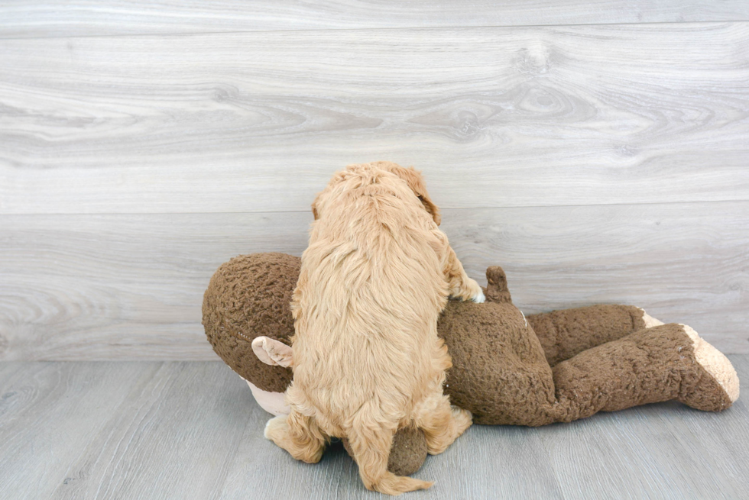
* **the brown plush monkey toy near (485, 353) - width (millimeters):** 154
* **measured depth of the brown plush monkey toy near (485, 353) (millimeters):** 684
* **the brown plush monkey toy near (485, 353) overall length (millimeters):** 540
